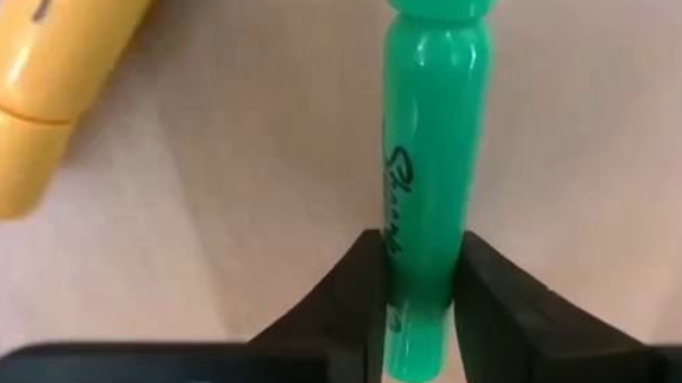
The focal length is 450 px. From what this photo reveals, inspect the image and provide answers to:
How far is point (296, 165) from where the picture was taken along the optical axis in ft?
0.392

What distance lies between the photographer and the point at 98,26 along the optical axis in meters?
0.085

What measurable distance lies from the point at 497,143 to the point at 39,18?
10.2 cm

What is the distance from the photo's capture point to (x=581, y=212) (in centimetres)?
13.2

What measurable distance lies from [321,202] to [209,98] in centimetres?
4.0

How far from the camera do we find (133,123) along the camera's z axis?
0.110 metres

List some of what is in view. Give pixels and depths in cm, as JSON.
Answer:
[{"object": "fat yellow marker", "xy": [42, 54], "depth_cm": 8.4}, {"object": "green marker", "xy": [424, 235], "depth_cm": 8.4}]

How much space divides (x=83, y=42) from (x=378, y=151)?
68mm

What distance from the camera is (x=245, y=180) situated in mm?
120

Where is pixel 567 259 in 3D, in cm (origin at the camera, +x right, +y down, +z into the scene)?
(7.5, 2.2, 14.2)

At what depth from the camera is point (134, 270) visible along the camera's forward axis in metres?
0.133

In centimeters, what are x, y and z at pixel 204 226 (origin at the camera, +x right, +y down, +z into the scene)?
(-3.7, 0.9, 12.7)

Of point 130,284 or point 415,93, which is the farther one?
point 130,284

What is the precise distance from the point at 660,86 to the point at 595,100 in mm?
18

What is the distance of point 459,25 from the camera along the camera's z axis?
0.213 ft

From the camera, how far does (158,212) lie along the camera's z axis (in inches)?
4.87

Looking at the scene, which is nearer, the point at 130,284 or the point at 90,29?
the point at 90,29

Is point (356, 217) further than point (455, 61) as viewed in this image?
Yes
